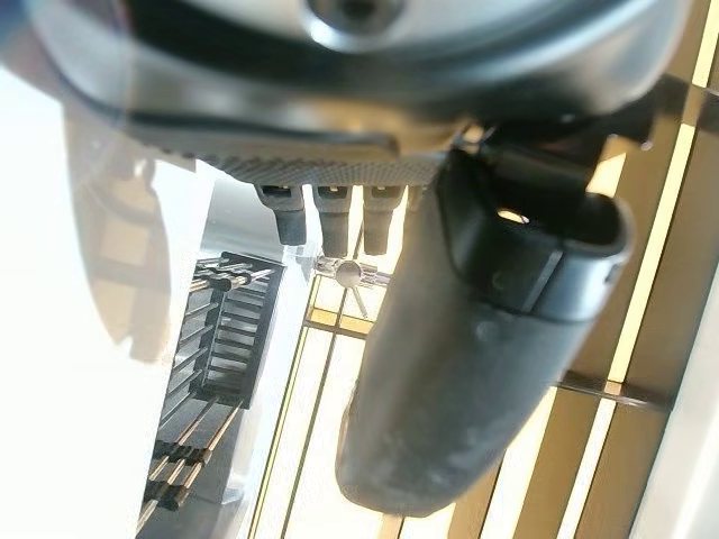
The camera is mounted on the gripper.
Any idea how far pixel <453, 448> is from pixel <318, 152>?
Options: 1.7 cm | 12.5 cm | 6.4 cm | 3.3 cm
6.4 cm
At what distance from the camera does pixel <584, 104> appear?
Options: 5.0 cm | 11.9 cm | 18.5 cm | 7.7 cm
5.0 cm
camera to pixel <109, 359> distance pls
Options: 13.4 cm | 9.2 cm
9.2 cm
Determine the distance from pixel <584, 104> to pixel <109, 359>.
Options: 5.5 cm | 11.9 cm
11.9 cm
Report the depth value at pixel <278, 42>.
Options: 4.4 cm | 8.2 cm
4.4 cm
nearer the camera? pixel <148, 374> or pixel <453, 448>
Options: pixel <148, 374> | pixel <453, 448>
pixel <453, 448>
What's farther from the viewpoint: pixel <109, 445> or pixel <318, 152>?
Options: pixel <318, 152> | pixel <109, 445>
pixel <109, 445>
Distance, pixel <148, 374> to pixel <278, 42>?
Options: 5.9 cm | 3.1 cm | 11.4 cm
11.4 cm
